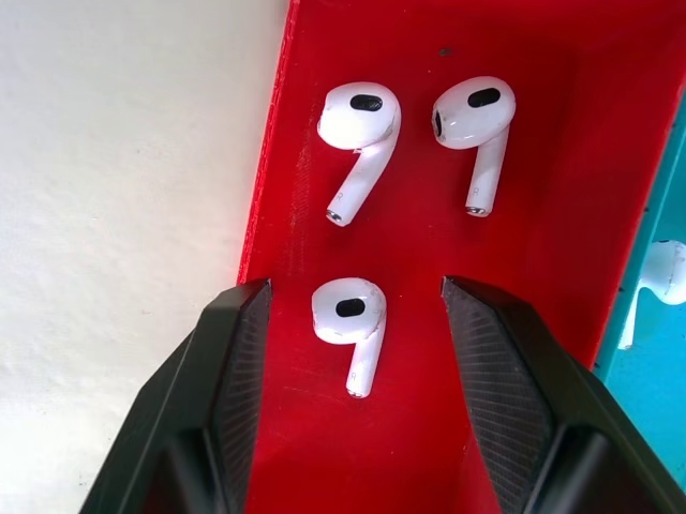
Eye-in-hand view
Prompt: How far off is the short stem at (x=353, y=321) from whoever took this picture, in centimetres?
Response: 10.9 centimetres

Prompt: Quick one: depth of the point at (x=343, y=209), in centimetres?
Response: 10.9 centimetres

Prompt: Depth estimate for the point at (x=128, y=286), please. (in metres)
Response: 0.116 metres

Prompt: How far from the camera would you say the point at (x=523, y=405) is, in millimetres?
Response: 64 millimetres

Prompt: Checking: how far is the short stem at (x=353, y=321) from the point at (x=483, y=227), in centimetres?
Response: 4.8 centimetres

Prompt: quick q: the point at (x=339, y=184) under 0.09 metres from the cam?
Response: no

